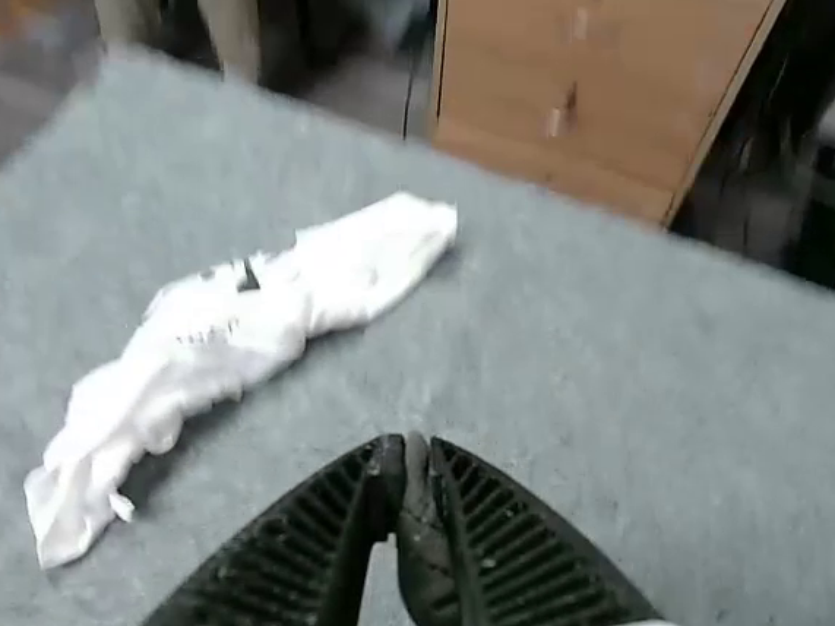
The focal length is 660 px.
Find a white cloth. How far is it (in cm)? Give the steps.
Position in the image: (218, 329)
Opposite edges: (26, 500), (404, 193)
Size in the image = sqrt((404 - 26)**2 + (500 - 193)**2) = 487 px
Actual size ~ 34.2 cm
Depth = focal length * actual size / size in the image = 660 * 34.2 / 487 = 46.3 cm
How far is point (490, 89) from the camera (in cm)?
110.1
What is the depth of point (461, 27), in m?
1.035
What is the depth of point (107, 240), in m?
0.548
